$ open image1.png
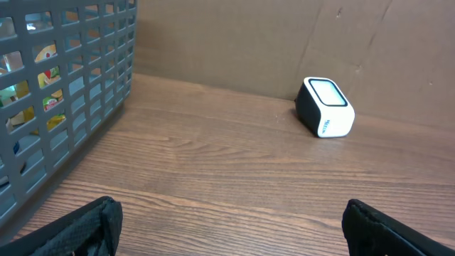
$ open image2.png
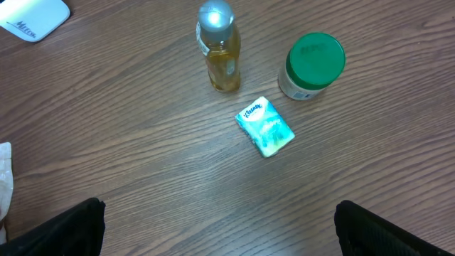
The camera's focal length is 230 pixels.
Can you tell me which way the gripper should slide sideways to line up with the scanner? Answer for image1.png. right
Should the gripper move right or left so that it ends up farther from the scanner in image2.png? right
